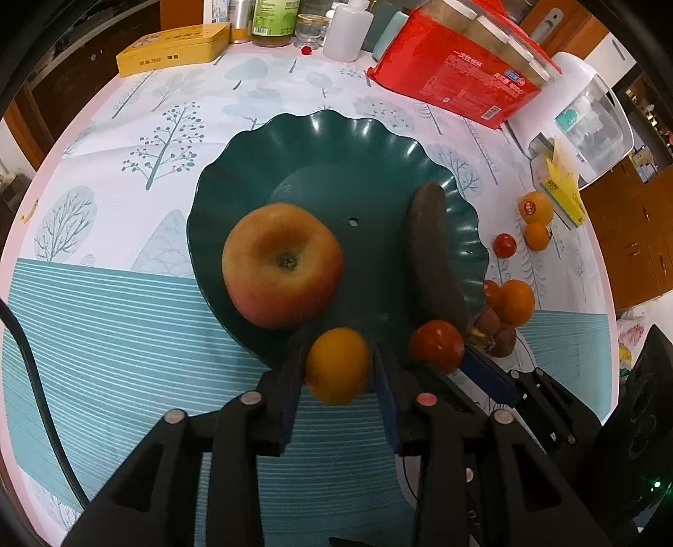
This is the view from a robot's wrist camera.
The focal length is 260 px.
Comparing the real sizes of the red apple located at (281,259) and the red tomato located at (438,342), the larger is the red apple.
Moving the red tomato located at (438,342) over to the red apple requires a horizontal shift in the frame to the left.
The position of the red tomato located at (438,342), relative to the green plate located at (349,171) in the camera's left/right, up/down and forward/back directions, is 5 centimetres right, 14 centimetres down and 8 centimetres back.
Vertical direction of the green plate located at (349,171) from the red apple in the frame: up
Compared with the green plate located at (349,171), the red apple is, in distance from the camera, closer.
